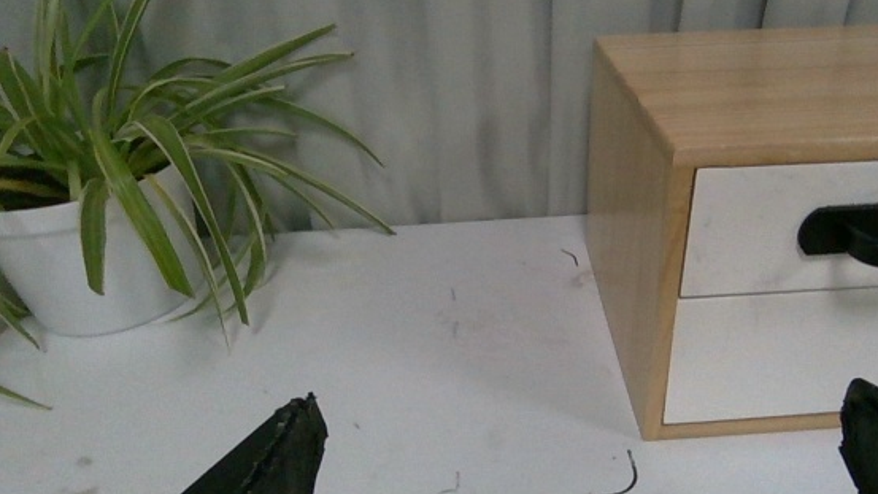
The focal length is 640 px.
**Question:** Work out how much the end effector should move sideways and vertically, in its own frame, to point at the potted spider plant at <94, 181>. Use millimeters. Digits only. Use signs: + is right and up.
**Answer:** (-289, -102)

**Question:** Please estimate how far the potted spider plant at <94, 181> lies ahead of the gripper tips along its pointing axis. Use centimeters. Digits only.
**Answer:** 31.8

